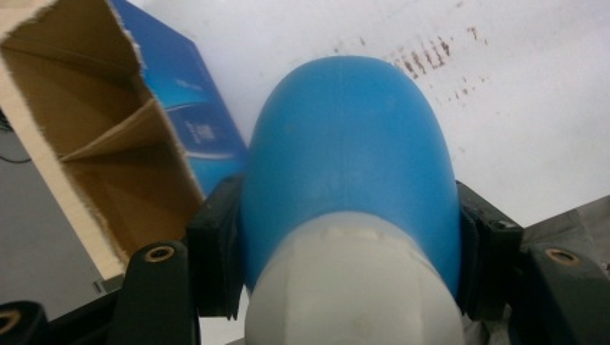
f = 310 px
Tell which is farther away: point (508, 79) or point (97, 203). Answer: Point (508, 79).
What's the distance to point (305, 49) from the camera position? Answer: ~372 millimeters.
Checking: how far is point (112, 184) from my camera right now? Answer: ~287 millimeters.
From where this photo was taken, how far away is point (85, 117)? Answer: ~293 millimeters.
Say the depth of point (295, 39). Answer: ~371 millimeters.
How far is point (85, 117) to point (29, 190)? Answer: ~1231 millimeters.
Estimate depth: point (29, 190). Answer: ~1182 millimeters.
